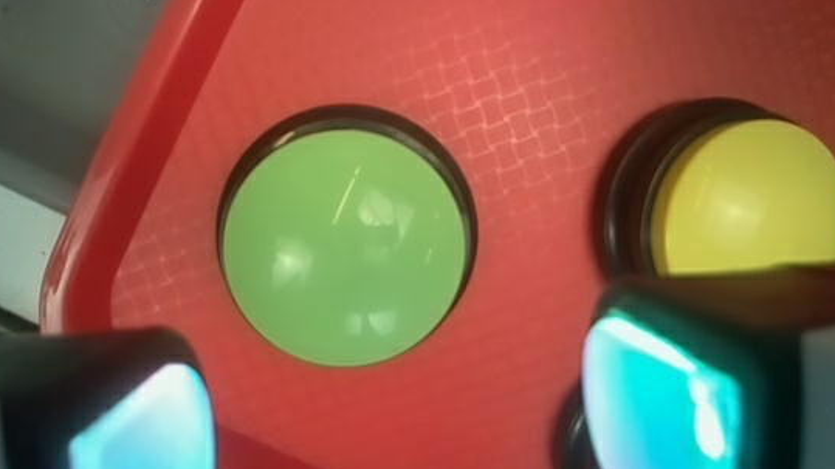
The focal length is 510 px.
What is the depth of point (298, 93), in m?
0.172
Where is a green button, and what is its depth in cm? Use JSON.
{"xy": [347, 242], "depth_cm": 14.2}
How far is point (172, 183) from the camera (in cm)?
17.1
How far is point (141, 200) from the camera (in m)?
0.167
